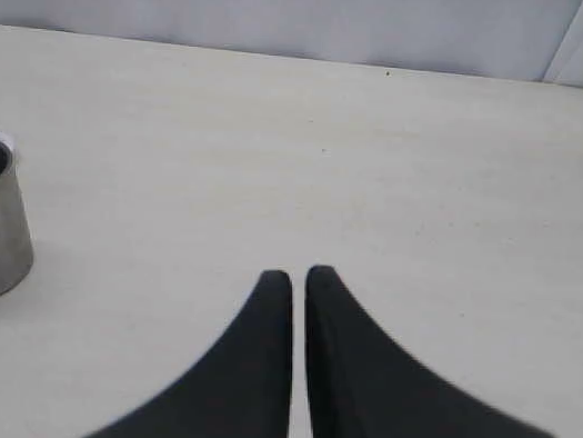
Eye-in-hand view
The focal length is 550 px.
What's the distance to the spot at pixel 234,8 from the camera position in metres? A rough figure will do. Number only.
0.68

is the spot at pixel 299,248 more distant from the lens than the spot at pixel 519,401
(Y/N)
Y

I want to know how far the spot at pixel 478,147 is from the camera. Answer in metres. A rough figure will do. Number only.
0.57

